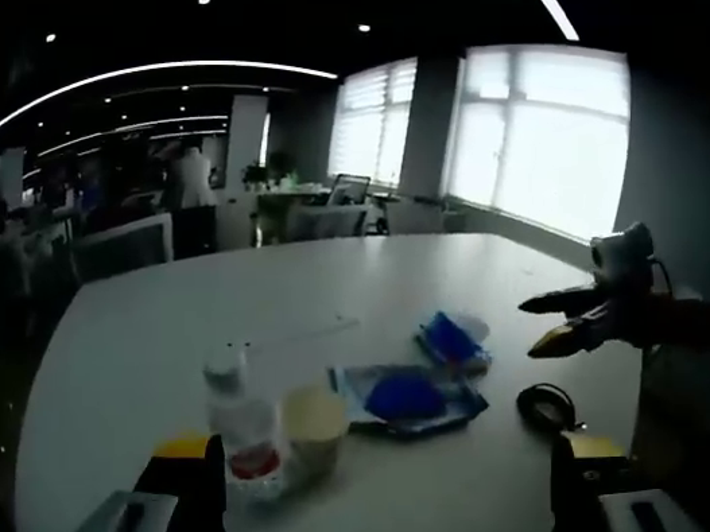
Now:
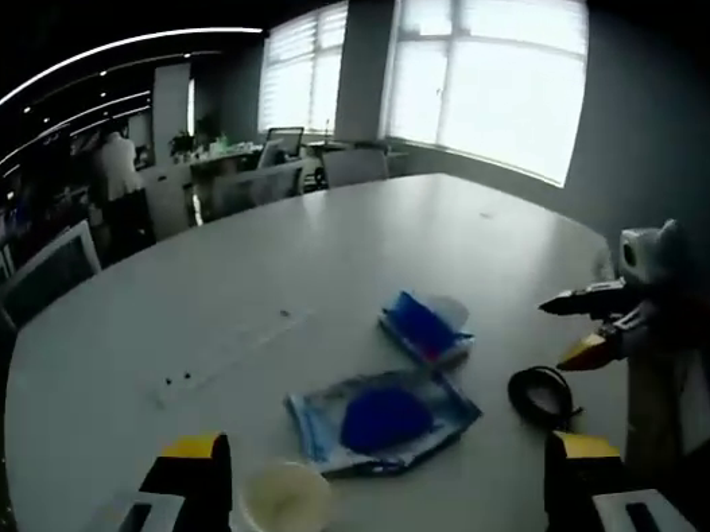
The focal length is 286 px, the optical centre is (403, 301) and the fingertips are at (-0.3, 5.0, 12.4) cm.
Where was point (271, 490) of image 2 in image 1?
[307, 404]
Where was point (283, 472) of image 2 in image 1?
[319, 392]
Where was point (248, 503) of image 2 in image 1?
[285, 412]
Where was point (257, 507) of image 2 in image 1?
[290, 414]
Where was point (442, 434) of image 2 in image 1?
[452, 417]
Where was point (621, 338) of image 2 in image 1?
[589, 329]
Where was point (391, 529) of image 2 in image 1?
[391, 480]
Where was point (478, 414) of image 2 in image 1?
[486, 406]
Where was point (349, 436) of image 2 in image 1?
[373, 405]
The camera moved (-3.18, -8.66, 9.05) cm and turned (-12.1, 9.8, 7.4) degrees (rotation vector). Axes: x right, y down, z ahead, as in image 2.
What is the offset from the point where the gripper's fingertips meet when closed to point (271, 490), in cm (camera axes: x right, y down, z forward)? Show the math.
Match in image 1: (307, 404)
Lens distortion: too large to triangulate
Depth by eye ≈ 18.3 cm
Right of the camera ≈ -11.2 cm
Down from the camera ≈ 16.0 cm
From the fingertips = (right, down, depth) − fingertips = (-11.2, 16.0, 18.3) − (-0.3, 5.0, 12.4) = (-10.9, 11.0, 5.9) cm
Would closing now pinch that exact spot? no
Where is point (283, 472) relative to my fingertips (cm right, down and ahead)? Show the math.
Match in image 1: (319, 392)
Lens distortion: too large to triangulate
Depth by eye ≈ 19.6 cm
Right of the camera ≈ -10.2 cm
Down from the camera ≈ 14.5 cm
From the fingertips = (right, down, depth) − fingertips = (-10.2, 14.5, 19.6) − (-0.3, 5.0, 12.4) = (-9.9, 9.5, 7.2) cm
Would closing now pinch that exact spot? no
